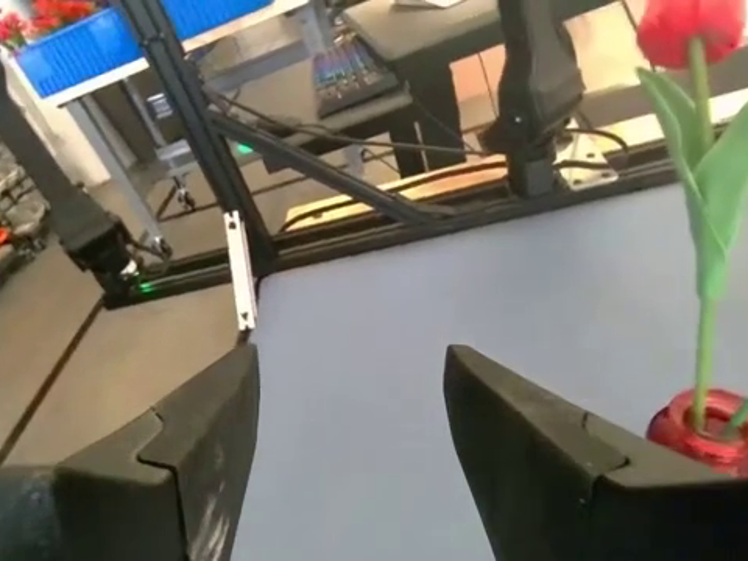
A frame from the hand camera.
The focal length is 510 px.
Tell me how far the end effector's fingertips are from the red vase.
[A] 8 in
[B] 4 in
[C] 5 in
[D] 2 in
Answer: A
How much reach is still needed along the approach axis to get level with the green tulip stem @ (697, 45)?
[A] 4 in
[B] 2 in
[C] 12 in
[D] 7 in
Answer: A
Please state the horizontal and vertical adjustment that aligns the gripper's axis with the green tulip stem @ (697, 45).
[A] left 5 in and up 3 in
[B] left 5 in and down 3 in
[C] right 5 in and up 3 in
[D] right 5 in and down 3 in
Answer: C
